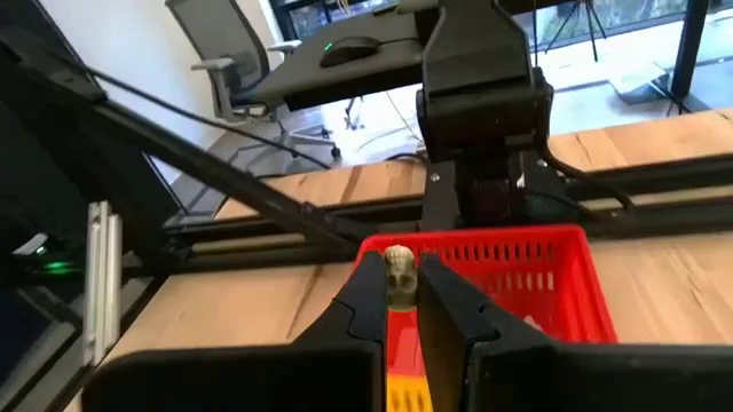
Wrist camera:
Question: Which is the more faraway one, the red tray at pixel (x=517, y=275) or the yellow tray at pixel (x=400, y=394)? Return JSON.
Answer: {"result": "red tray"}

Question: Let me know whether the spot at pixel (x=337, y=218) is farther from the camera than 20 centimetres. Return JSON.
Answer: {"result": true}

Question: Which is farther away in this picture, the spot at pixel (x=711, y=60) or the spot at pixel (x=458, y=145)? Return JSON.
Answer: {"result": "spot at pixel (x=711, y=60)"}

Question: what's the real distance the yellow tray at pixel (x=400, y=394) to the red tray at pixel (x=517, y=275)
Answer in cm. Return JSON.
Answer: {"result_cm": 12.8}

